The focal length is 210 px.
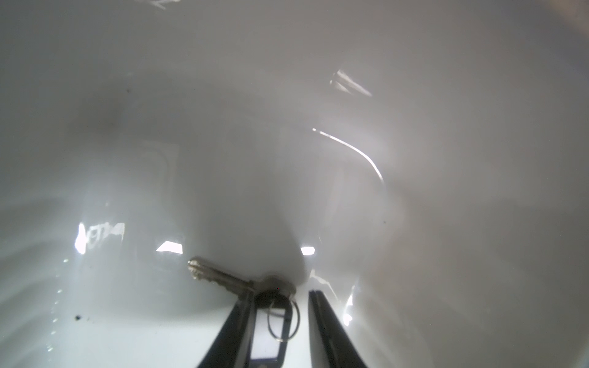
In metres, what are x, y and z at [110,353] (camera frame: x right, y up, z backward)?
(-0.081, -0.072, -0.093)

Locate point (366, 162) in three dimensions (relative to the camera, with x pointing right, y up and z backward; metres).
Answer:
(0.037, 0.010, -0.098)

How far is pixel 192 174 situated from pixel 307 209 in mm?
52

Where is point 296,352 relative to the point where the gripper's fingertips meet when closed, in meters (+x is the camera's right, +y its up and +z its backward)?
(0.004, -0.033, -0.013)

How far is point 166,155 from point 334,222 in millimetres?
78

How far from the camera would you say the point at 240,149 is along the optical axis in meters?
0.086

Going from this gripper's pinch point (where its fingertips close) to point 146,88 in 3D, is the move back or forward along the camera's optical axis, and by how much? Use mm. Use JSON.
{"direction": "back", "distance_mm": 22}

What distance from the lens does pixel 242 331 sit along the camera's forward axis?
0.069 metres

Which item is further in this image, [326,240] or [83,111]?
[326,240]

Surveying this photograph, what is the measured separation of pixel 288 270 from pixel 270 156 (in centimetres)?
5.3

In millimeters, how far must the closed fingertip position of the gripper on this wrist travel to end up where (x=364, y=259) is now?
45

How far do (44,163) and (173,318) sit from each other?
0.251 feet

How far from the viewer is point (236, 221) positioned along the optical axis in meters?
0.092

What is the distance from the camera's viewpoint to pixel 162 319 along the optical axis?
0.094 metres

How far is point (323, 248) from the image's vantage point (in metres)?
0.103

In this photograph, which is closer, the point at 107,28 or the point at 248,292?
the point at 107,28

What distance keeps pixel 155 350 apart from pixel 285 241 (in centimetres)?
7.8

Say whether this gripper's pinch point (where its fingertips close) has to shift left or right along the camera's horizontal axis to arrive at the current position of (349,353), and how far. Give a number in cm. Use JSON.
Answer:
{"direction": "right", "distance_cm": 1.8}

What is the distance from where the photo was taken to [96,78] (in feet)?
0.229

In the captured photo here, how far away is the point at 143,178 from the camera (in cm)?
8.0

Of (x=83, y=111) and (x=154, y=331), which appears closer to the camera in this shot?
(x=83, y=111)

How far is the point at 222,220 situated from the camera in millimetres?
90

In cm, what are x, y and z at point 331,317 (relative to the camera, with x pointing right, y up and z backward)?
(1.6, -4.6, -7.5)

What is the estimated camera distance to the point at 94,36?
0.221 feet

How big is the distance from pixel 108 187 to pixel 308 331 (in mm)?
111
